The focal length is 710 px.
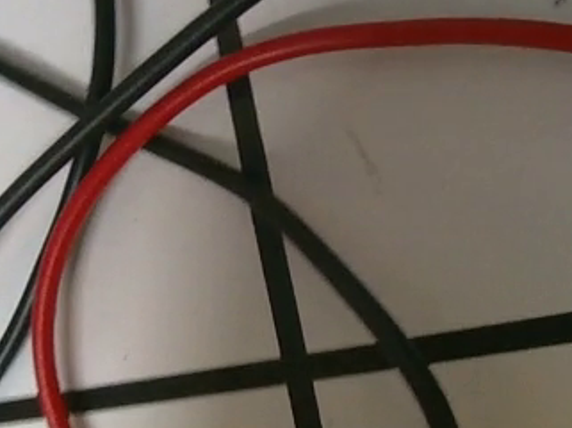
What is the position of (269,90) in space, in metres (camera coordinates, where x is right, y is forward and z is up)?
(-0.002, 0.099, 0.017)

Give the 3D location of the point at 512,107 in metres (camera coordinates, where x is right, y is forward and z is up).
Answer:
(0.029, 0.089, 0.014)

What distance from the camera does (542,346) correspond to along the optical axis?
0.088 meters

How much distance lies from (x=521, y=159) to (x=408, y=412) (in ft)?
0.121

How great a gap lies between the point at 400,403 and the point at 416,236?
23 mm

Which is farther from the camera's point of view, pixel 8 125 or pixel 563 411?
pixel 8 125

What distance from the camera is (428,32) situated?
9.0 cm

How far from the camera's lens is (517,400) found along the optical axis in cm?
8.9

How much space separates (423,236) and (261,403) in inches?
1.32

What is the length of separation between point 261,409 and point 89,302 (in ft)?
0.102

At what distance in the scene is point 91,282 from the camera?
10.9 centimetres

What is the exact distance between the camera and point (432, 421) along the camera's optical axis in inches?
3.61

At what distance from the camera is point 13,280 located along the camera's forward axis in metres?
0.113

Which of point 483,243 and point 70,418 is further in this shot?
point 70,418

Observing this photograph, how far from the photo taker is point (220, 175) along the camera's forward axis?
101 millimetres

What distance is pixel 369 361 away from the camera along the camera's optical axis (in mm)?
96
